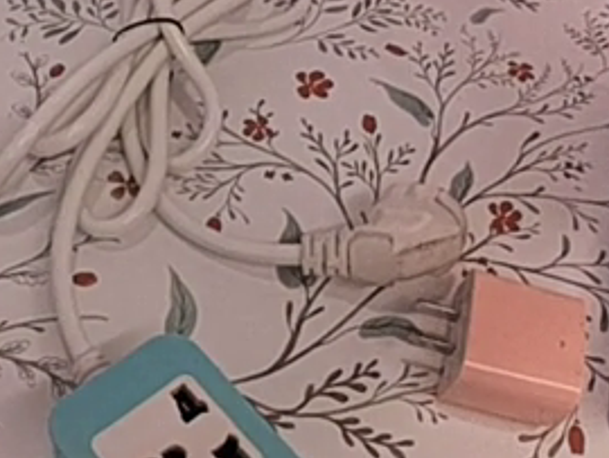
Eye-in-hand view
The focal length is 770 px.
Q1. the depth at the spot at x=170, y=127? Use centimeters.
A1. Approx. 29.1 cm.

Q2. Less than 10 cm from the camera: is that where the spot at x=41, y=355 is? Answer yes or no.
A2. No.

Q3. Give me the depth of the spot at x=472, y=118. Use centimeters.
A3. Approx. 32.6 cm.

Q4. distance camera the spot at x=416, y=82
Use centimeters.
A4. Approx. 33.1 cm.

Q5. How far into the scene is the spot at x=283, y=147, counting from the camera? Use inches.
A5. Approx. 11.7 in.

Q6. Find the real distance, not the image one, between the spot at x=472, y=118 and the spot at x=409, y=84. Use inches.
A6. Approx. 1.2 in.

